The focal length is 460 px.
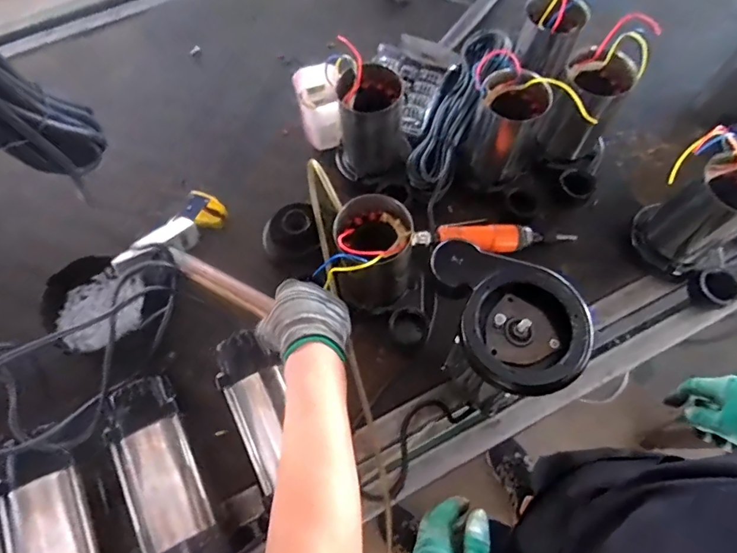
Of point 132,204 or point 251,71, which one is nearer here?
point 132,204

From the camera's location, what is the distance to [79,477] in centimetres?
53.1

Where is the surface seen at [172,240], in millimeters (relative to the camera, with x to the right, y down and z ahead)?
(-261, -48, 613)

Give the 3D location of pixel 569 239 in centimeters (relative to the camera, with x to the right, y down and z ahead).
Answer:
(30.0, -5.5, 69.1)

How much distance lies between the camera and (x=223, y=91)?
32.51 inches

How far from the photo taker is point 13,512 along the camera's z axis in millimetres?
500

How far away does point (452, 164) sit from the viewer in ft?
2.37

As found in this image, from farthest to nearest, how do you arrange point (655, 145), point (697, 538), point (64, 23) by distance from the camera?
point (64, 23), point (655, 145), point (697, 538)

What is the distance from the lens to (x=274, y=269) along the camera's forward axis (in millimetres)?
700

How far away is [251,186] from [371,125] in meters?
0.24

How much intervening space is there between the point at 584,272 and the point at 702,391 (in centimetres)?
20.9

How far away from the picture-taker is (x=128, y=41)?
2.857 feet

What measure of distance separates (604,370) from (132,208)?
0.74 meters

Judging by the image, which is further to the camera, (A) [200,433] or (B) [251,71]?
(B) [251,71]

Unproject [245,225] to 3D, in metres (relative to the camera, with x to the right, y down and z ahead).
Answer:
(-0.196, -0.081, 0.731)

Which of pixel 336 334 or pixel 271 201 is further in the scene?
pixel 271 201

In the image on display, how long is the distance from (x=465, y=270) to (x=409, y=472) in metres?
0.30

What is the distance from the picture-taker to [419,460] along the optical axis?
60.2 cm

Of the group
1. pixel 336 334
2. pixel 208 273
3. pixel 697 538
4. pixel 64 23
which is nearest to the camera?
pixel 697 538

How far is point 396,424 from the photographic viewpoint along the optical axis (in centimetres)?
60.6

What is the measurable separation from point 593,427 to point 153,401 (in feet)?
3.66

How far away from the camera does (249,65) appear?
844 mm

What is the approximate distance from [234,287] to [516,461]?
1015mm
